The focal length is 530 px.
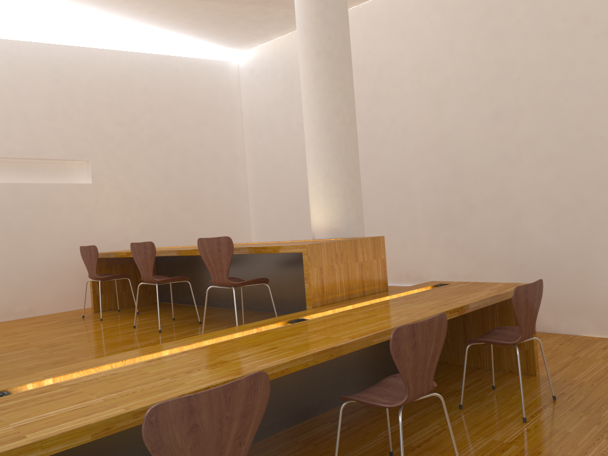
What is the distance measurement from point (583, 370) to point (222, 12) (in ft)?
16.4

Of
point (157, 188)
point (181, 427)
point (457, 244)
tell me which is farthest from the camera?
point (157, 188)

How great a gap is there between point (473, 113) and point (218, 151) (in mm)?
3515

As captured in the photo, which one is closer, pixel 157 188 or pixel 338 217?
pixel 338 217

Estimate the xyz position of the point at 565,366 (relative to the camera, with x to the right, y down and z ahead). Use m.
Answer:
(1.80, 0.95, 3.62)

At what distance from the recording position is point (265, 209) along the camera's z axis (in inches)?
286

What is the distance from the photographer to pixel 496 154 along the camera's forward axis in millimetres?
4883

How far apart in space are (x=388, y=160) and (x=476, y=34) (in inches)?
59.7

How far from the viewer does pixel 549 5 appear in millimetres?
4479

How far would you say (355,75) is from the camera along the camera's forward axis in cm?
600

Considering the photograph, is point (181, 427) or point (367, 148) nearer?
point (181, 427)

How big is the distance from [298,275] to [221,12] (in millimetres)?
3395

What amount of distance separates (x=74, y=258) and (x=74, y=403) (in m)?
4.54

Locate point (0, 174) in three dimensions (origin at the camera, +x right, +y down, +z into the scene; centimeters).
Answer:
(-316, -56, 548)

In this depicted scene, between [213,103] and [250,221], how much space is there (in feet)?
5.61

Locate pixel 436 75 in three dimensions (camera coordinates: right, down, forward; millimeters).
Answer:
(1329, -1525, 5273)

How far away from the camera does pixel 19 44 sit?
5.47 m

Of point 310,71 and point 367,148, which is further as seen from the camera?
point 367,148

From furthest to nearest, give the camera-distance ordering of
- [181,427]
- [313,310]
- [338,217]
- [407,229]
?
[407,229] > [338,217] > [313,310] > [181,427]

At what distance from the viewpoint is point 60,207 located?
5668 millimetres

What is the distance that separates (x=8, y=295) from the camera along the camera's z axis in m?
5.27

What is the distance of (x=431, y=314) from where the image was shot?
260 centimetres

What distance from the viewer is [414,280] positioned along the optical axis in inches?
220
